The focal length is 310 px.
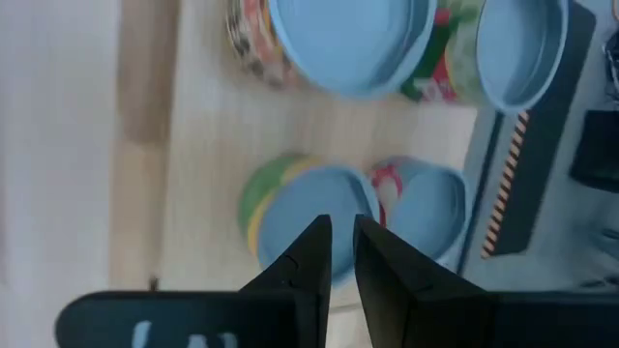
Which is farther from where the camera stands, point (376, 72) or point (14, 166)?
point (14, 166)

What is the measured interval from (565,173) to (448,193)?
2.260m

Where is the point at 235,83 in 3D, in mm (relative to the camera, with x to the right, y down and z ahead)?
(-35, -41, 141)

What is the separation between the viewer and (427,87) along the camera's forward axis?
0.559 ft

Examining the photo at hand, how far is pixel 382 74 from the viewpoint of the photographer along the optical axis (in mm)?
114

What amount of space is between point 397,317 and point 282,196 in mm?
80

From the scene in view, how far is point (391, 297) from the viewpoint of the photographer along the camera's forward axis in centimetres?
6.8

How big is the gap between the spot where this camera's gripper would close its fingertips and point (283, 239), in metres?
0.040

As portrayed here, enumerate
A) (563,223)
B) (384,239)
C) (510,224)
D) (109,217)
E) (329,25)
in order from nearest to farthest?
(384,239), (329,25), (109,217), (510,224), (563,223)

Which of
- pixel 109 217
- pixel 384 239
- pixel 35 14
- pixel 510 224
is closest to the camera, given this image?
pixel 384 239

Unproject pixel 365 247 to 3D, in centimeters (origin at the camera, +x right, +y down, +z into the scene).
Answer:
(1.5, 2.1, 8.7)

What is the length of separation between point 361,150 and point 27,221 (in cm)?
17.4

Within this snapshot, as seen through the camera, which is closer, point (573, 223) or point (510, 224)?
point (510, 224)

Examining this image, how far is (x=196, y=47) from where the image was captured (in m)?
0.134

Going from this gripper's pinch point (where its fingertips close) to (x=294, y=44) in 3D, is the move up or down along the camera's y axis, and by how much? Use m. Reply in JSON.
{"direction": "up", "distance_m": 0.061}

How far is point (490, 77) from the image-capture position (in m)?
0.146

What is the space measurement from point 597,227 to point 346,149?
9.928ft

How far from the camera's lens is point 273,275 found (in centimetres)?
6.4

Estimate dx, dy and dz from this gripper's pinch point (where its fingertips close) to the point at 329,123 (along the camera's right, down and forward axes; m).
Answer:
(-0.002, -0.045, 0.056)

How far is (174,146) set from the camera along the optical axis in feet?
0.449

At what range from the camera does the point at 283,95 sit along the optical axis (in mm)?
151

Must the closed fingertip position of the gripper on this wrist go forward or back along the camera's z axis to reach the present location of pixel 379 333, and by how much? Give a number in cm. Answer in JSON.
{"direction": "back", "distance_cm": 3.2}

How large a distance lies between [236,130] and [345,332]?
211mm

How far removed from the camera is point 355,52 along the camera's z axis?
110 millimetres

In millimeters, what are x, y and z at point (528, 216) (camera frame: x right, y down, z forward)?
(1267, 246, 1819)

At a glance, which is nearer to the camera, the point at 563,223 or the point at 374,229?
the point at 374,229

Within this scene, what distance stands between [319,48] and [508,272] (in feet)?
7.303
